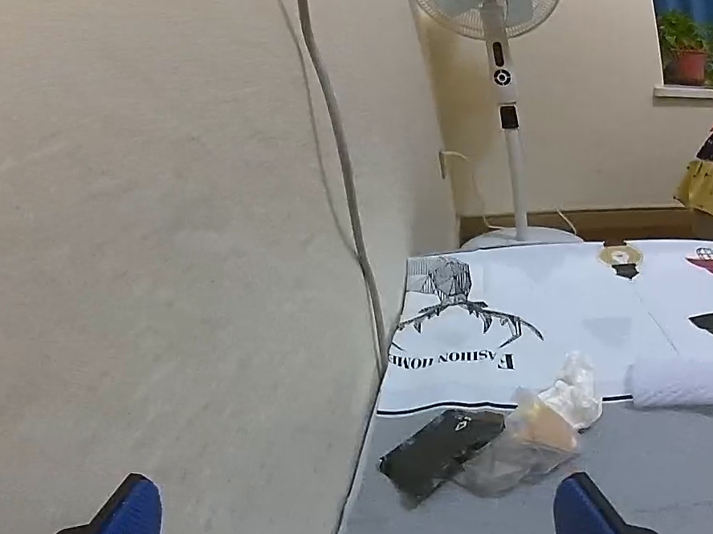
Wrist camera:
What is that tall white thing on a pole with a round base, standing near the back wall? It is a standing electric fan.
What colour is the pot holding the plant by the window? Reddish brown
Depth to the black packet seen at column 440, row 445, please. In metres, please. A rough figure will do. 0.36
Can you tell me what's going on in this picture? A gripper's two blue-and-black fingertips reach toward a surface with a printed white cloth, a black packet and a clear crinkled wrapper, beside a pale wall with a fan behind.
